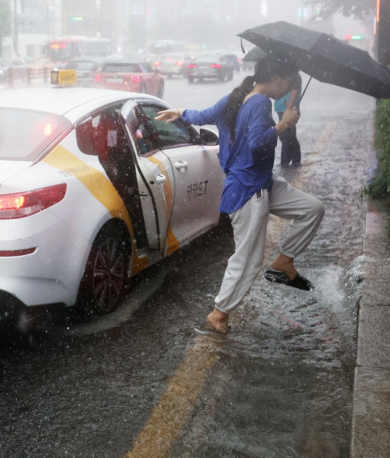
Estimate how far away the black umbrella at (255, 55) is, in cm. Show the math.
Opposite edges: (244, 61), (261, 49)
Real size ≈ 30.0 cm
Size in pixels = √((261 - 244)² + (61 - 49)²) = 21 px
Focal length ≈ 670 px
Depth = focal length × real size / size in pixels = 670 × 30.0 / 21 = 957.1 cm
